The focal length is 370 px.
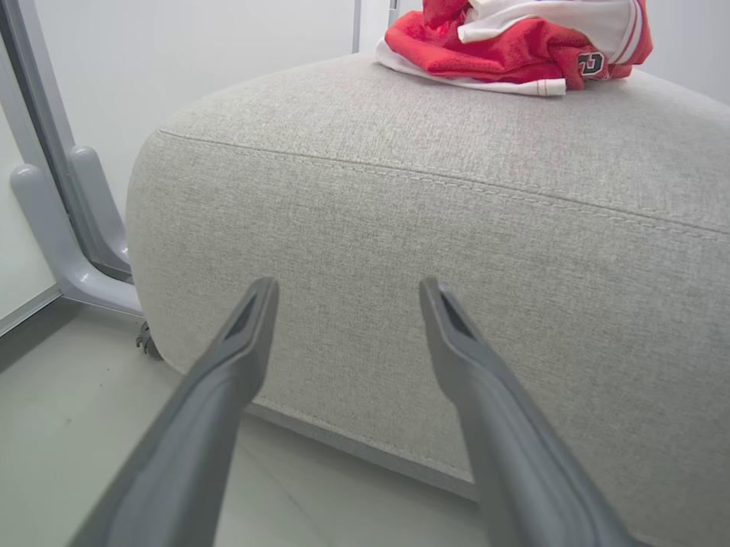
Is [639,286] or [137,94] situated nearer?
[639,286]

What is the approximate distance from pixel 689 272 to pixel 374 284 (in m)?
0.16

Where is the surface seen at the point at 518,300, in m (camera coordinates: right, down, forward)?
(0.082, 0.014, 0.198)

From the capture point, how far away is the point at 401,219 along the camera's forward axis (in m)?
0.21

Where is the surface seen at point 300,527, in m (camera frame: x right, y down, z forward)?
(-0.062, 0.248, 0.362)

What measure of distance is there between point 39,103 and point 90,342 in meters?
0.32

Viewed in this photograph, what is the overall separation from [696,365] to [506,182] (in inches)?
5.12

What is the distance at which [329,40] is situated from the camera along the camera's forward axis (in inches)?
44.94

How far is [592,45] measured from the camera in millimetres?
249

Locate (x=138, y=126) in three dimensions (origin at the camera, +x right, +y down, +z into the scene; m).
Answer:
(-0.359, -0.234, 0.571)

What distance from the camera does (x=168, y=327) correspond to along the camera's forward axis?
31.7 centimetres

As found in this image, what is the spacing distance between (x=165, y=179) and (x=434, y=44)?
0.741 ft

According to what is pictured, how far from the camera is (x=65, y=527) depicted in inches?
13.44

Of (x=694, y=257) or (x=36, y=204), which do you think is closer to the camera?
(x=694, y=257)

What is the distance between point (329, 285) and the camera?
0.761 feet

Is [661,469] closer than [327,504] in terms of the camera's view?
Yes

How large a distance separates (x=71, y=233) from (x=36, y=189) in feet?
0.27

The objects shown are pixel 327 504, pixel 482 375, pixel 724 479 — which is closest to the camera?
pixel 482 375

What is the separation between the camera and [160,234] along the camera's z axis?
0.27 m

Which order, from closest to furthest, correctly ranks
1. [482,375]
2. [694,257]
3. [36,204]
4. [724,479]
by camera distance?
[482,375] < [694,257] < [724,479] < [36,204]

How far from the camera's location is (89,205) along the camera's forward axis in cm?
51.6

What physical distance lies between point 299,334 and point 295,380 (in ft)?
0.17

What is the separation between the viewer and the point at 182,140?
10.21 inches
